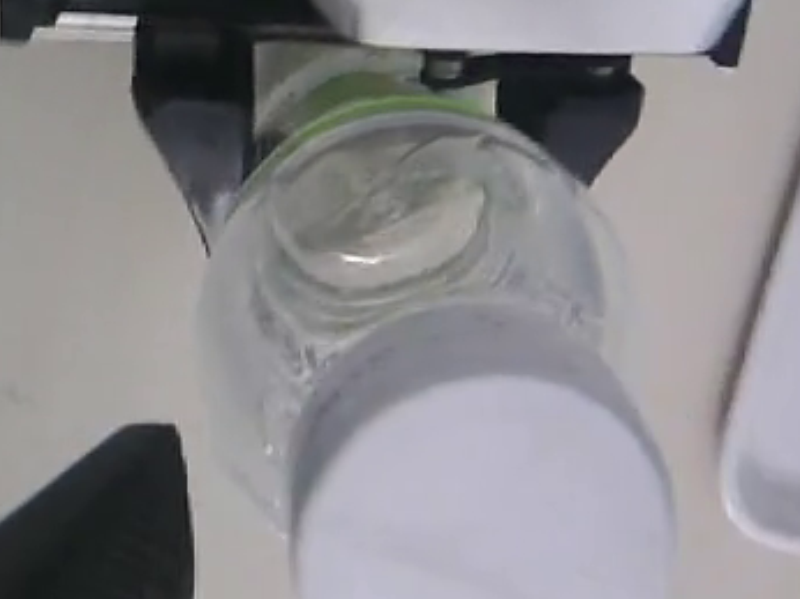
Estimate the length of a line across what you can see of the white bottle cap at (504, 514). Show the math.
Actual span ≈ 4.1 cm
Endpoints: (294, 514), (671, 514)
Span in pixels = 671 − 294 = 377 px
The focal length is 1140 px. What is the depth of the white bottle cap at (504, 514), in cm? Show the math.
Depth = focal length × actual span ÷ span in pixels = 1140 × 4.1 ÷ 377 = 12.4 cm
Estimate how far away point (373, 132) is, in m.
0.197
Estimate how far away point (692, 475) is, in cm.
40.5
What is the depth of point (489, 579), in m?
0.122
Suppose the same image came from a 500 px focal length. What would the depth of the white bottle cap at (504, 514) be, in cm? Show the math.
Depth = focal length × actual span ÷ span in pixels = 500 × 4.1 ÷ 377 = 5.4 cm
